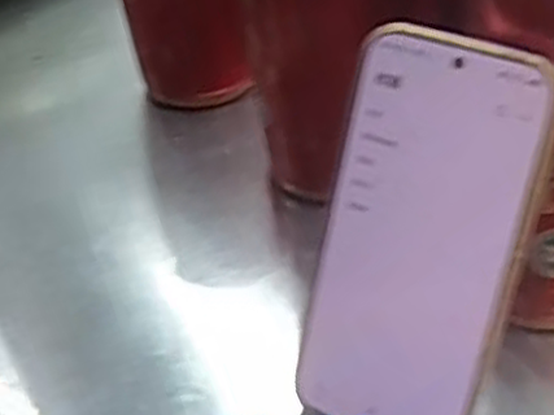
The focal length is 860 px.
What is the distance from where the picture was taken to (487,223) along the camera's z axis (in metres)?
0.30

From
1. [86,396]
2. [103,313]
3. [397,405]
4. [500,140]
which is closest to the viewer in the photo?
[500,140]

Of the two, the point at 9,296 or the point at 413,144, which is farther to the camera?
the point at 9,296

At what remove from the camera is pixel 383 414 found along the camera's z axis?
33.0 cm

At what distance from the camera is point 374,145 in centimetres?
31.3

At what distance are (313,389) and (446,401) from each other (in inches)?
2.21

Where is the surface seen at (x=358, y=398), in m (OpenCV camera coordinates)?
(0.032, 0.075, 0.333)

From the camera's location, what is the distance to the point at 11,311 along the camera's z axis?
1.382 ft

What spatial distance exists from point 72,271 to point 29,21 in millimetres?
302

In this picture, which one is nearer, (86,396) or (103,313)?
(86,396)

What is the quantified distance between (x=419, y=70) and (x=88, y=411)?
0.20 meters

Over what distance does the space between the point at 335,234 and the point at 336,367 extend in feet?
0.18

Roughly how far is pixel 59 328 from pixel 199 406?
0.280ft

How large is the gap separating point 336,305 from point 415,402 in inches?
1.88

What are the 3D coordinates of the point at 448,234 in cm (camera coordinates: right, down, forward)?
(6.2, 1.0, 30.7)

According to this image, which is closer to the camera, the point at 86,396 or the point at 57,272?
the point at 86,396

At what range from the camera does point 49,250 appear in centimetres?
45.6

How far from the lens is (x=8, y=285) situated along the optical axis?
0.44 metres

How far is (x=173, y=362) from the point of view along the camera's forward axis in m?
0.38

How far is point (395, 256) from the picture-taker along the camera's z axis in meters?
0.32

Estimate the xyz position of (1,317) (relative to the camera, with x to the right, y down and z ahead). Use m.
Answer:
(-0.131, 0.052, 0.417)

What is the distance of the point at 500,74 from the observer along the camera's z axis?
0.28m

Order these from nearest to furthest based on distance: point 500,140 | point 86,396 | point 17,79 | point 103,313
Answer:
point 500,140
point 86,396
point 103,313
point 17,79
